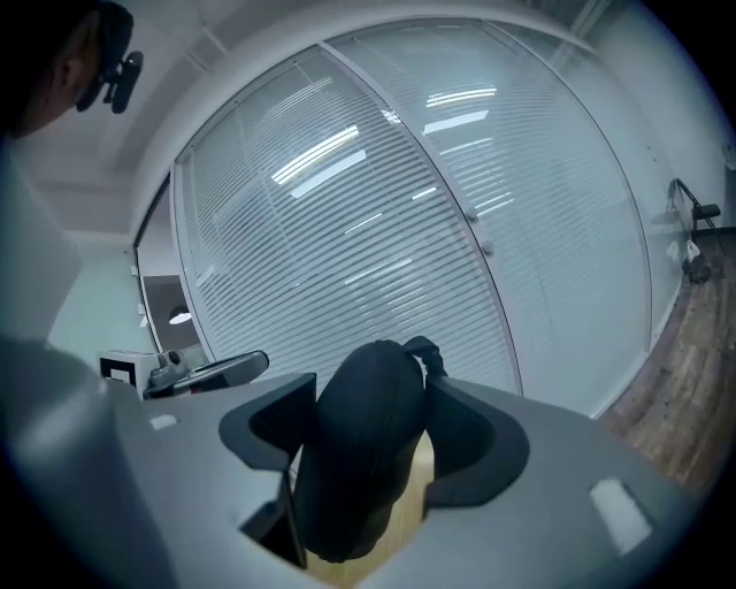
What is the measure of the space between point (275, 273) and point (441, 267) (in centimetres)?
51.3

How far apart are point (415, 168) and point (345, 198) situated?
0.222m

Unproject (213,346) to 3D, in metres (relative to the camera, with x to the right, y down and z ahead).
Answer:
(-0.723, 0.255, 0.626)

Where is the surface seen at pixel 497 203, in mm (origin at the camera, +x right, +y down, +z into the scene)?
(360, -250, 392)

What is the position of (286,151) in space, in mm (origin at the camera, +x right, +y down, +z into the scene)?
(-294, -503, 486)

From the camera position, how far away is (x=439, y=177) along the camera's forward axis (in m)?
0.417

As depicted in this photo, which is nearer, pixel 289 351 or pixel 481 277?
pixel 481 277

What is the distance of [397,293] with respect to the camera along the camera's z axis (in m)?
0.475

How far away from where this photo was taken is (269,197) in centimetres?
51.3

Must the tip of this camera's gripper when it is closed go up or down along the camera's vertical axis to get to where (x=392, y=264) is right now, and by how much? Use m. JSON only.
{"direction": "up", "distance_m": 0.130}

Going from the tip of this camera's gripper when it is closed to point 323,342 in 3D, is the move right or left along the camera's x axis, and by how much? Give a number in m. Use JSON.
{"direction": "left", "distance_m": 0.137}

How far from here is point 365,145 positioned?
44.3 cm

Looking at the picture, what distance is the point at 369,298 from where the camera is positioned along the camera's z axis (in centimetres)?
49.0

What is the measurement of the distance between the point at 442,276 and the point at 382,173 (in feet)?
1.124

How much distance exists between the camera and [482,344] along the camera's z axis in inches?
17.50

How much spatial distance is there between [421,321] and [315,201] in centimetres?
47.8

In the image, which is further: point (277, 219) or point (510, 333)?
point (277, 219)

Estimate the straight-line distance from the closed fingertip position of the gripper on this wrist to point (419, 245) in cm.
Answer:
41.3

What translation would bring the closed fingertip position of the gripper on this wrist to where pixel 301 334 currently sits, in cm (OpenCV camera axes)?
(-21.3, 8.6, 43.2)

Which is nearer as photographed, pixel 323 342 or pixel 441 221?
pixel 441 221

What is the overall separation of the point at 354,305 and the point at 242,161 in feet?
2.474

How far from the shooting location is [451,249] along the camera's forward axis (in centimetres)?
43.7

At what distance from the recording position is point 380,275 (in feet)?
1.571

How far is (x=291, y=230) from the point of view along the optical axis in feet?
1.678

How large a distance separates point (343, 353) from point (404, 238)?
0.386 meters
